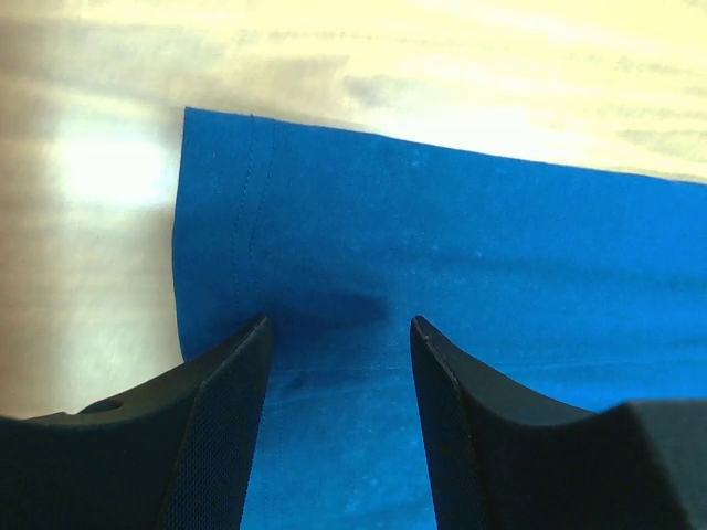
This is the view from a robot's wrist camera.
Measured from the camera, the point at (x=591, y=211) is 17.0 centimetres away.
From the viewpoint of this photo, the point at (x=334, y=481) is 17.5 centimetres away.
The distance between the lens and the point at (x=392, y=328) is 16.2 centimetres.
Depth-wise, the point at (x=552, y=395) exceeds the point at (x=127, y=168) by 5.8 centimetres.
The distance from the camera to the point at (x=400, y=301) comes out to 16.0 centimetres.
